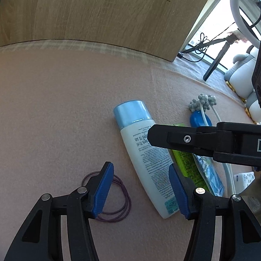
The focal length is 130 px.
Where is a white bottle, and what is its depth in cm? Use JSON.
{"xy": [138, 155], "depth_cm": 12.6}
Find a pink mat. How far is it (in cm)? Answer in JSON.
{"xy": [45, 113], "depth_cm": 12.5}
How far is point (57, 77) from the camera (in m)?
0.154
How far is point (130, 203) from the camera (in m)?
0.118
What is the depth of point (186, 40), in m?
0.322
